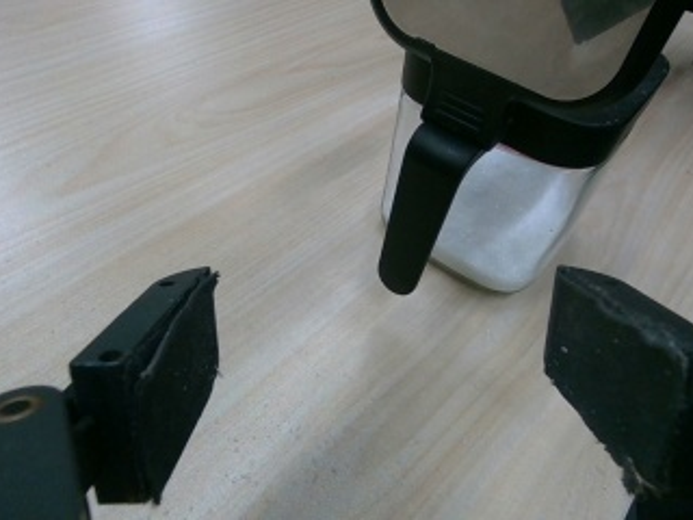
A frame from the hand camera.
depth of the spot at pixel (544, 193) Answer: 0.15 metres.
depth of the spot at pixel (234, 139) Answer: 0.24 metres.
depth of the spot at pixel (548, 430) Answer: 0.15 metres.
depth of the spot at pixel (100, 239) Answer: 0.19 metres.
